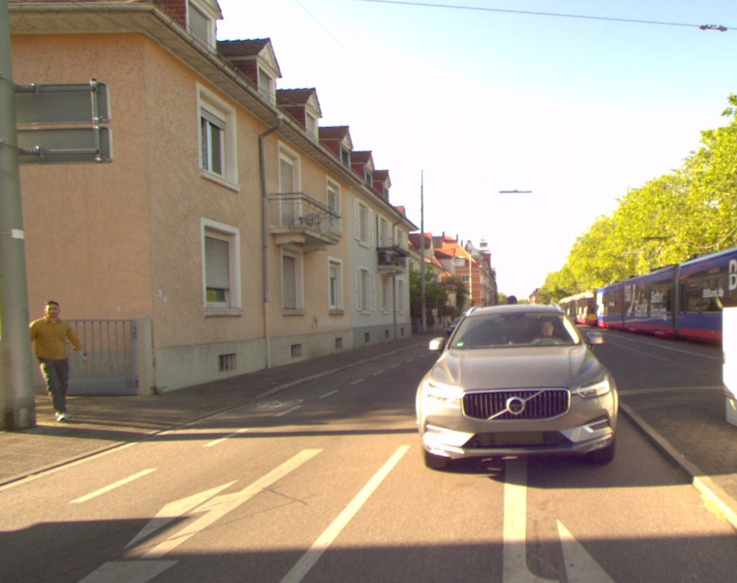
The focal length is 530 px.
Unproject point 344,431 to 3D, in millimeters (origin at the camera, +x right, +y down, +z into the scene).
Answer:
(-269, 2085, 8238)

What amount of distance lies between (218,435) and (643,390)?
7.26 metres

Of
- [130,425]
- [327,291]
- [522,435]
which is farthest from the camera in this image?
[327,291]

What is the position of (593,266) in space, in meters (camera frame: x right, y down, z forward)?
(32.63, -3.89, 72.53)

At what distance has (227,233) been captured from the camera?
49.3 feet

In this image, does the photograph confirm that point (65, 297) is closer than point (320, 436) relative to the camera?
No

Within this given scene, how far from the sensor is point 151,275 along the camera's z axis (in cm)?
1227

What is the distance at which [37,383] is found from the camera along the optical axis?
30.7ft

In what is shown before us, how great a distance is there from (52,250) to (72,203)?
1.02 metres

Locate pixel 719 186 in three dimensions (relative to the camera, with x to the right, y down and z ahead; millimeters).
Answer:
(18477, -5716, 25010)

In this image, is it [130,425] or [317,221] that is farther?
[317,221]

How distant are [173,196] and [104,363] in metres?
3.70

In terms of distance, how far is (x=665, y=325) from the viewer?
21.3 m

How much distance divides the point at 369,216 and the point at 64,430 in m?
19.6

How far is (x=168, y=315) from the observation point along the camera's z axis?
12.7 m

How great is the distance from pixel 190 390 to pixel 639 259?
214 ft

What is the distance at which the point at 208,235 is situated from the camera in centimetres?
1451

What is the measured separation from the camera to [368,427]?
8429mm

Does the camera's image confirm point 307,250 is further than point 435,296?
No

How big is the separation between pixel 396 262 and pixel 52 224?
59.4 ft

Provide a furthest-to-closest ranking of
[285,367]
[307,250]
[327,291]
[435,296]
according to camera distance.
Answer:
[435,296]
[327,291]
[307,250]
[285,367]

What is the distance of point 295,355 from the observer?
62.1ft

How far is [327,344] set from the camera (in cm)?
2127
